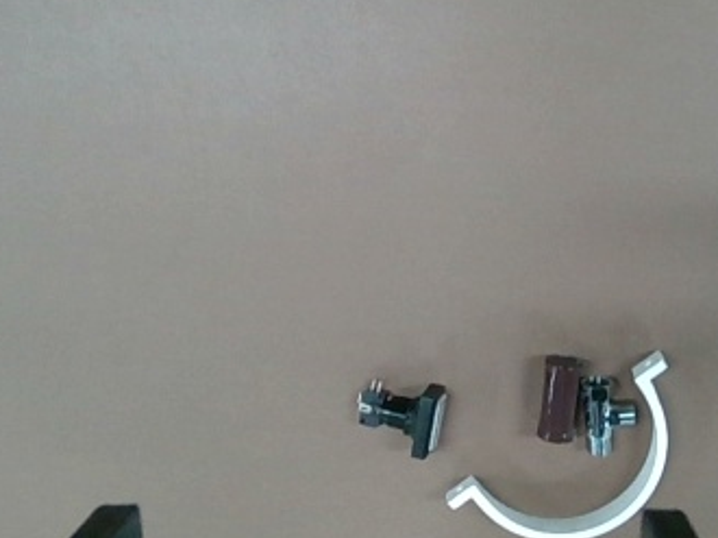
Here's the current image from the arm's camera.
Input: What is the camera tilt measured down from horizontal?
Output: roughly 76°
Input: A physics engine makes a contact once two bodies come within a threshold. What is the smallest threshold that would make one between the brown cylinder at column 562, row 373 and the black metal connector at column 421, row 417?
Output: roughly 7 centimeters
